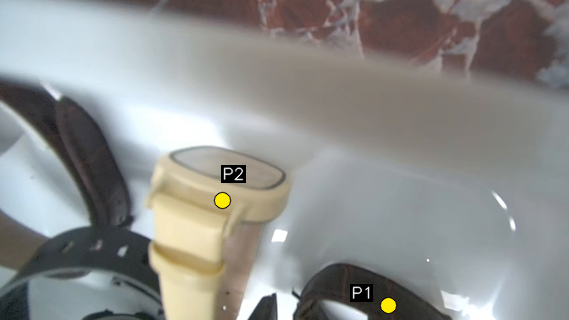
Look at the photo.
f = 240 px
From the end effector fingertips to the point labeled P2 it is 66 millimetres.
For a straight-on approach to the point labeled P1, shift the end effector 23 millimetres right and 17 millimetres up.
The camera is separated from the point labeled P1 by 78 millimetres.
